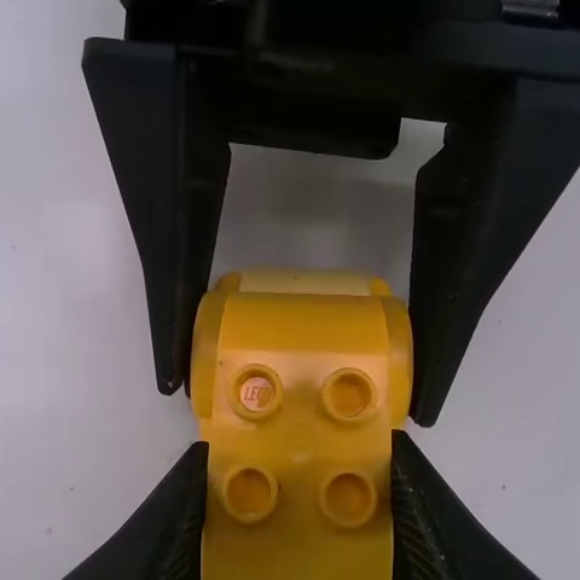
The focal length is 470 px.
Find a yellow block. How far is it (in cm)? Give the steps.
Position in the image: (302, 361)
Endpoints: (199, 425), (400, 425)
Size in the image = 400 - 199 = 201 px
Actual size ≈ 3.8 cm
Depth = focal length · actual size / size in the image = 470 · 3.8 / 201 = 8.9 cm
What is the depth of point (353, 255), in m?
0.157
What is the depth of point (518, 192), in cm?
9.2
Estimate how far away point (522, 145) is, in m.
0.089
